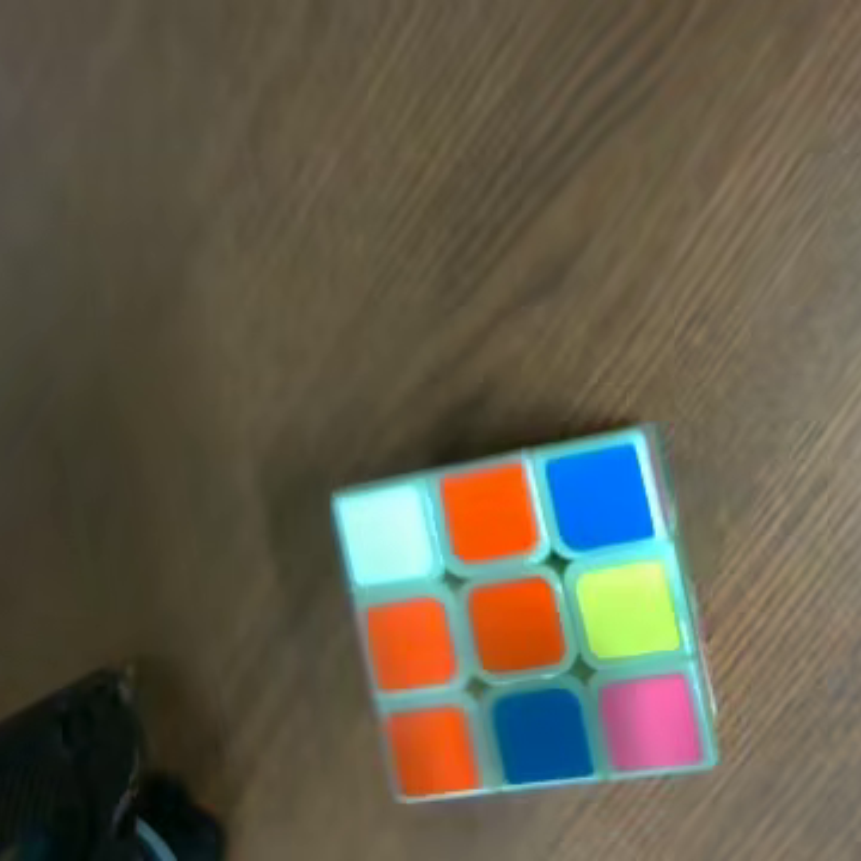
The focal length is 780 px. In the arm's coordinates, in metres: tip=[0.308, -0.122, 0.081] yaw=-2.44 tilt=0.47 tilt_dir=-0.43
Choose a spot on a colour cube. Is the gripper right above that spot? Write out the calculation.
Colour cube: pixel (524, 606)
Spot straight below the gripper: (557, 639)
Gap right in the picture ≈ -0.005 m
Gap up in the picture ≈ 0.005 m
Picture right, in the arm's axes = (cos(yaw), sin(yaw)) = (cos(-2.44), sin(-2.44)) = (-0.764, -0.645)
Picture up, in the arm's axes = (-sin(yaw), cos(yaw)) = (0.645, -0.764)
Move = gap right × picture right + gap up × picture up = -0.005 × (-0.764, -0.645) + 0.005 × (0.645, -0.764) = (0.007, -0.001) m
Target = tip + move = (0.308, -0.122) + (0.007, -0.001) = (0.315, -0.123) m
Distance to move = √(0.007² + (-0.001)²) = 0.007 m
Lined up (within 0.02 m)? 0.007 < 0.02, so yes
